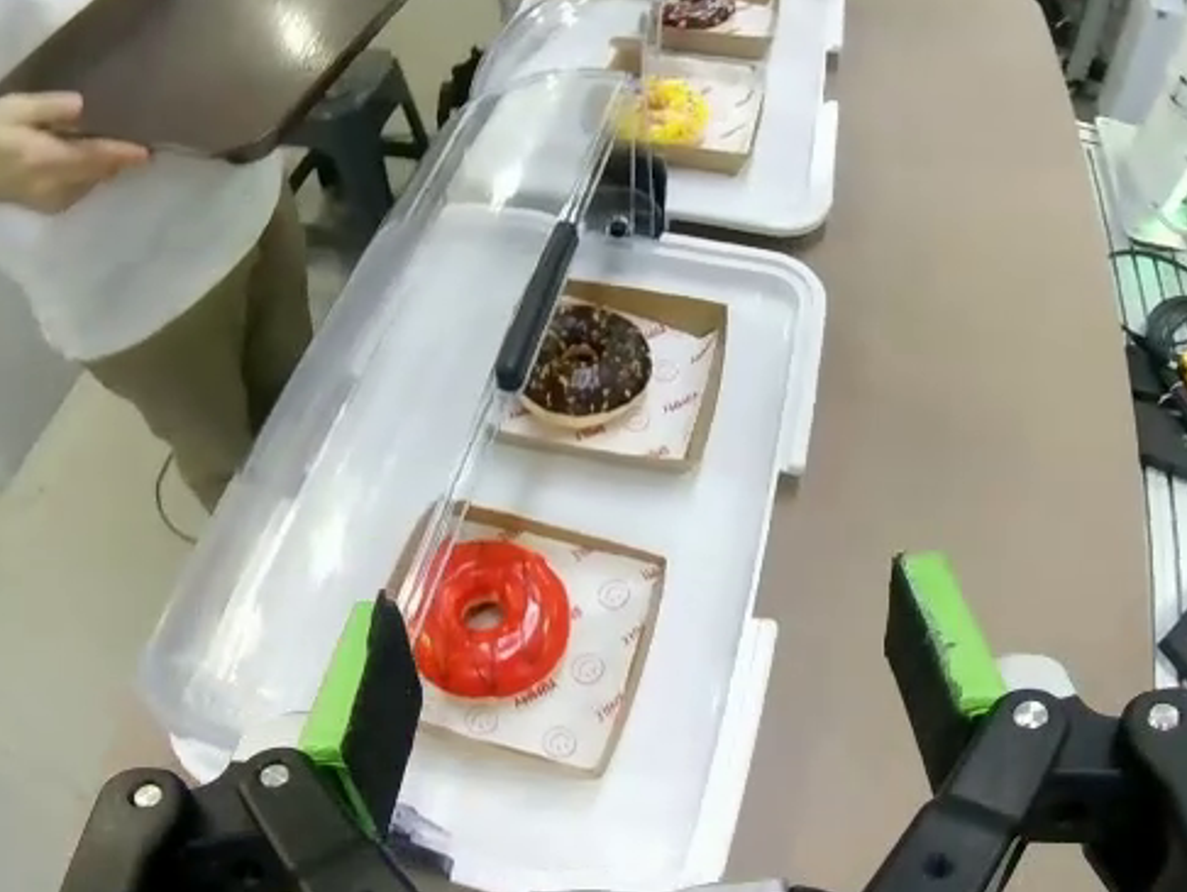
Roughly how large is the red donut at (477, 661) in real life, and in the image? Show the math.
Physical size ≈ 7.6 cm
Opposite edges: (432, 600), (566, 648)
Size in pixels = √((566 - 432)² + (648 - 600)²) = 142 px
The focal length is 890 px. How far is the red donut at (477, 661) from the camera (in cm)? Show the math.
Depth = focal length · physical size / size in pixels = 890 · 7.6 / 142 = 47.6 cm
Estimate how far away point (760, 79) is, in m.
0.793
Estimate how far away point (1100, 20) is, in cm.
202.2
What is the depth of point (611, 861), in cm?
38.8
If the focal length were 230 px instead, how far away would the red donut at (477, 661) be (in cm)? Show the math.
Depth = focal length · physical size / size in pixels = 230 · 7.6 / 142 = 12.3 cm
